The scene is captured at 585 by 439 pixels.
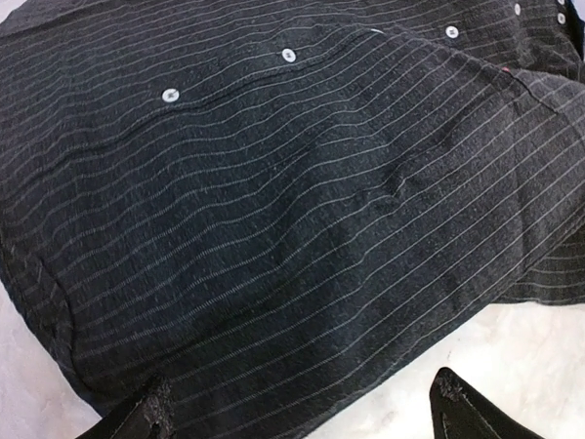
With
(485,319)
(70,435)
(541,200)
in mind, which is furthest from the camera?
(485,319)

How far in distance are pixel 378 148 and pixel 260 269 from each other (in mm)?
91

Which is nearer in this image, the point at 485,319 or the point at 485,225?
the point at 485,225

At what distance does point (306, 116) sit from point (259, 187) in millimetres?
50

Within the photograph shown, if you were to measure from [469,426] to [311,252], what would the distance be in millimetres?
108

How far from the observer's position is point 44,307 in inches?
5.76

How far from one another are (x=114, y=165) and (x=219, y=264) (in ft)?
0.264

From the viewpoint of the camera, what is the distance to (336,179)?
0.572ft

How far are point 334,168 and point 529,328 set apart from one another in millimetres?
181

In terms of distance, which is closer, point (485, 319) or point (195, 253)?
point (195, 253)

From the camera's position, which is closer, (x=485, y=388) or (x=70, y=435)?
(x=70, y=435)

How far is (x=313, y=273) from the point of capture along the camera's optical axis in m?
0.159

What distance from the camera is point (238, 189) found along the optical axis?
17.4cm

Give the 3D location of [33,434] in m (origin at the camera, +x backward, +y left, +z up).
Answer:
(-0.129, 0.148, -0.122)

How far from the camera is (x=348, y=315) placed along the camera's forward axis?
0.494 feet

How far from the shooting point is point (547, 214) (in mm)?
169

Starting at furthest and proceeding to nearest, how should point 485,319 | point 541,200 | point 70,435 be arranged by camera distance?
1. point 485,319
2. point 541,200
3. point 70,435

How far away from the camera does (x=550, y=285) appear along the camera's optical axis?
206 mm

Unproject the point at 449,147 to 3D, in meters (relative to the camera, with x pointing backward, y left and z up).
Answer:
(-0.180, -0.089, 0.041)

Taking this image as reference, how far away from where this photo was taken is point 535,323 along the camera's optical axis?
0.652 ft

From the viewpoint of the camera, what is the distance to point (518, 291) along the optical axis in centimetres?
19.8

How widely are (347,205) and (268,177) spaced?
0.043 metres

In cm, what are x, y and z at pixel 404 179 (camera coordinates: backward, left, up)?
(-17.4, -5.9, 2.1)
